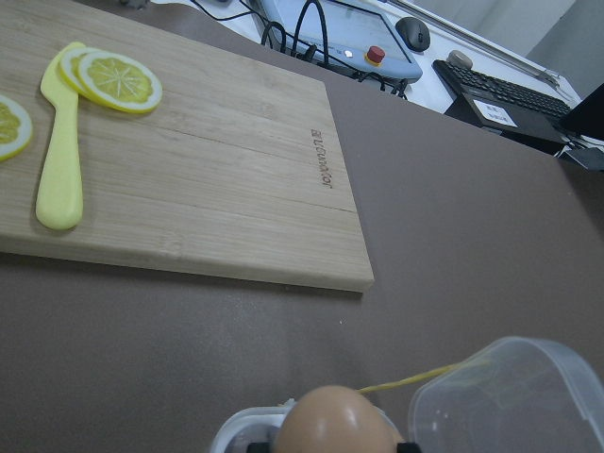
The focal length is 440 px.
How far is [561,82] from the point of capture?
1.287 m

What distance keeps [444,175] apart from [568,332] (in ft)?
0.636

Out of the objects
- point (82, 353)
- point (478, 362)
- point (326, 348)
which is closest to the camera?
point (478, 362)

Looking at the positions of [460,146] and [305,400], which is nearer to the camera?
[305,400]

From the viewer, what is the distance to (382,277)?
1.124 feet

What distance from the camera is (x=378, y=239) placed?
36.8 centimetres

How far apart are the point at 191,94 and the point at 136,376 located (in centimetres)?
22.2

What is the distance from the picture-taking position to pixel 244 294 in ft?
0.919

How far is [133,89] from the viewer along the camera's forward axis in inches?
12.29

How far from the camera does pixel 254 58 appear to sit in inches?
17.75

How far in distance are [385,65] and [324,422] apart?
0.713 meters

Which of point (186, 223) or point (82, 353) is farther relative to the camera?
point (186, 223)

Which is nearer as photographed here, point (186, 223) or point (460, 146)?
point (186, 223)

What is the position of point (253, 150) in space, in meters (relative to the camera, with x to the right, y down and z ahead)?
(-0.038, -0.061, 0.341)

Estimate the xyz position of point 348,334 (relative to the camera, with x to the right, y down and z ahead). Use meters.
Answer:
(0.031, 0.071, 0.296)

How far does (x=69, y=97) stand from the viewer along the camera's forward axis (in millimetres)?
284

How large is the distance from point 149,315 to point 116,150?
0.112 m

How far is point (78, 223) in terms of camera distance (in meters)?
0.242

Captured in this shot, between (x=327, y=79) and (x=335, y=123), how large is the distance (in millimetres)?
74

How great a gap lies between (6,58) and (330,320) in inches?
10.96

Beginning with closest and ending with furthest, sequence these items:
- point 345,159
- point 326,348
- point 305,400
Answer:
point 305,400 < point 326,348 < point 345,159

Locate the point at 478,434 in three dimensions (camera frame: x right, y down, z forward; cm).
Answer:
(8.3, 9.7, 20.6)

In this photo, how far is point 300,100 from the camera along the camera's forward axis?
1.355 ft
